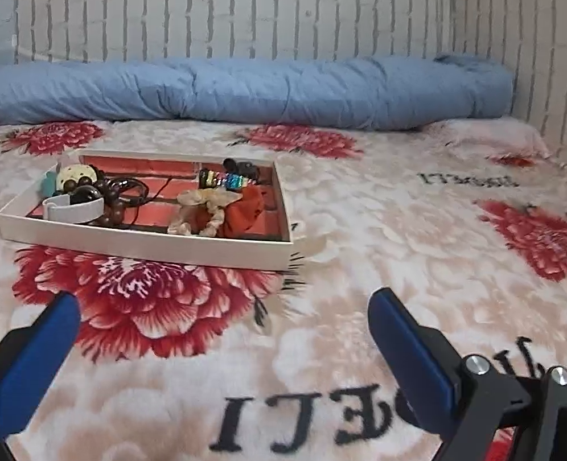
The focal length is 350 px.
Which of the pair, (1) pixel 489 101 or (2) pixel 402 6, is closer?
(1) pixel 489 101

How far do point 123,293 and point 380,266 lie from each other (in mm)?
256

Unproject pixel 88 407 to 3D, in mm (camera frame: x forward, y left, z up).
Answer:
(181, 118, -120)

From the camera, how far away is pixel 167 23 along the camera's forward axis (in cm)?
105.4

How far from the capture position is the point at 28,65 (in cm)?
81.1

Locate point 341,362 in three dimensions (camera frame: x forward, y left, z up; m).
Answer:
(0.255, -0.047, -0.101)

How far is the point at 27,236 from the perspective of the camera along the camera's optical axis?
30.8cm

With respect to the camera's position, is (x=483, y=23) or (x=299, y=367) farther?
(x=483, y=23)

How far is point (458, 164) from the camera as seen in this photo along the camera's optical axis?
0.745 metres

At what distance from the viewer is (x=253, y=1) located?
1.070 m

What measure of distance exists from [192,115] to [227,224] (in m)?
0.568

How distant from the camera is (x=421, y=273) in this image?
14.02 inches

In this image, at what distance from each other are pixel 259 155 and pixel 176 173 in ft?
0.559

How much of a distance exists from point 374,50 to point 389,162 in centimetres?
79.7

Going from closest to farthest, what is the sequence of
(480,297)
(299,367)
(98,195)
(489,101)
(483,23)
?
1. (299,367)
2. (480,297)
3. (98,195)
4. (489,101)
5. (483,23)

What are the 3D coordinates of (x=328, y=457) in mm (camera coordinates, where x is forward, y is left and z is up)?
(180, -33, -138)

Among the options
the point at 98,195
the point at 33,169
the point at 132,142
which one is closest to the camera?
the point at 98,195

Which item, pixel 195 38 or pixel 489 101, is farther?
pixel 195 38

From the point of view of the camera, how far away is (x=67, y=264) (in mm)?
299

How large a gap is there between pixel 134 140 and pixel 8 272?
18.16 inches

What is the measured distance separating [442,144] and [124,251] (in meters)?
0.822

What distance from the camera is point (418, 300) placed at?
12.49 inches

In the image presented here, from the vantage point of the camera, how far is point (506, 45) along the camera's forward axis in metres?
0.916
